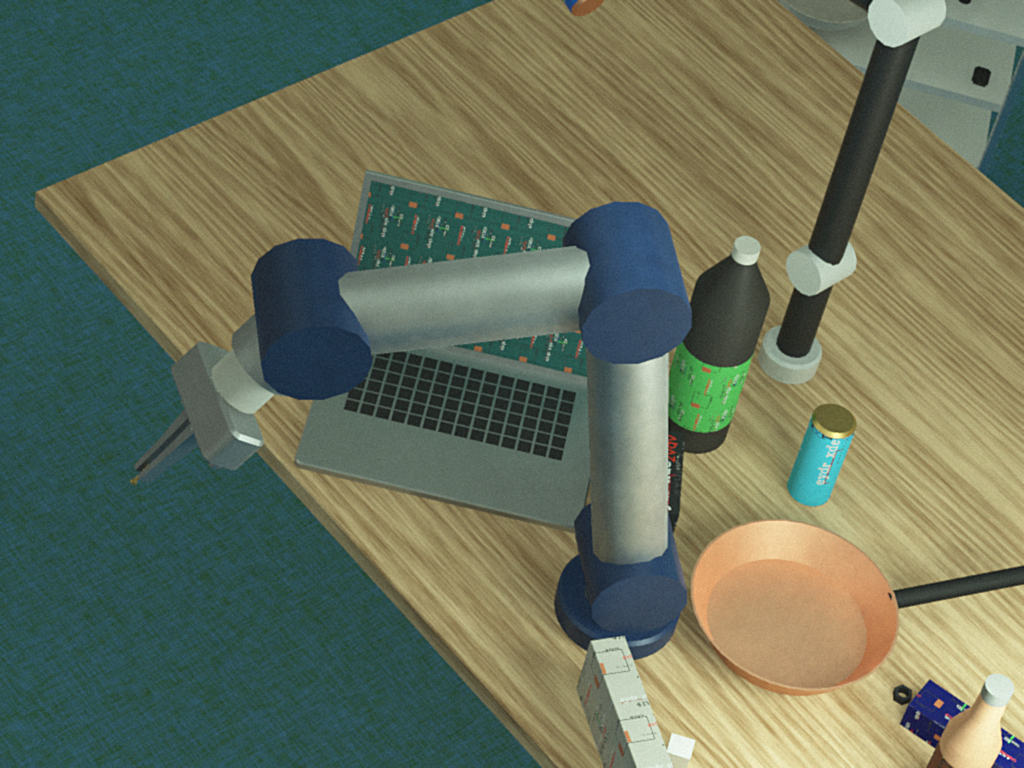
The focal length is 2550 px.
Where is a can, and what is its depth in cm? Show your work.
Location: (821, 454)
Edge pixels: (800, 447), (842, 462)
Size in pixels = sqrt((842 - 800)**2 + (462 - 447)**2) = 45 px
Real size ~ 5.1 cm
Depth = focal length * real size / size in pixels = 2550 * 5.1 / 45 = 289.0 cm
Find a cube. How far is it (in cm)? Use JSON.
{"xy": [680, 750], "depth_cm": 272.8}
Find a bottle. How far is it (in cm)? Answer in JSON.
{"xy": [717, 348], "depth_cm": 291.2}
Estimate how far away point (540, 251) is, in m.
2.450
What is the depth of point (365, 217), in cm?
301.0
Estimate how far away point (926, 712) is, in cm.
279.4
